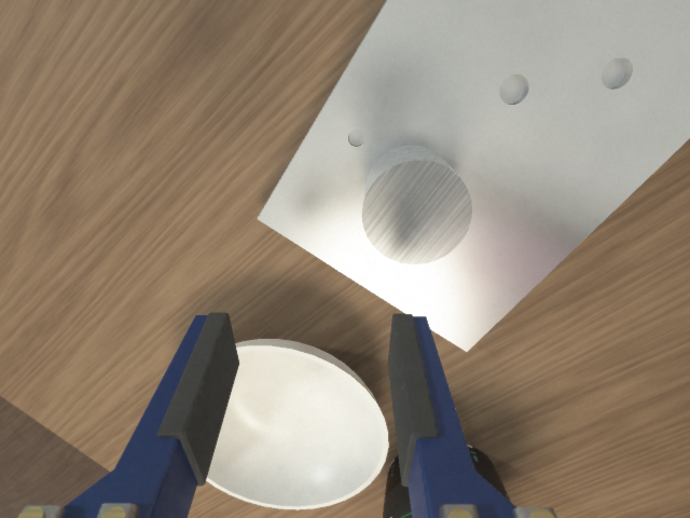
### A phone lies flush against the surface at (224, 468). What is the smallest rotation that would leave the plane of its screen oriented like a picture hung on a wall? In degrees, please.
26

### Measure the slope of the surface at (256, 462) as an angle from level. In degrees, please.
50

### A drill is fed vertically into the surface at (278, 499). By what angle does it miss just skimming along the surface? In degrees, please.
18

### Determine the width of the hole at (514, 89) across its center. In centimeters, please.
1

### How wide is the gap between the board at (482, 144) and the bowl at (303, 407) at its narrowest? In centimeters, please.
4

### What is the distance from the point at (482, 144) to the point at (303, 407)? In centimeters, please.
19

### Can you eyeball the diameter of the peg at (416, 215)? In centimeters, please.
4

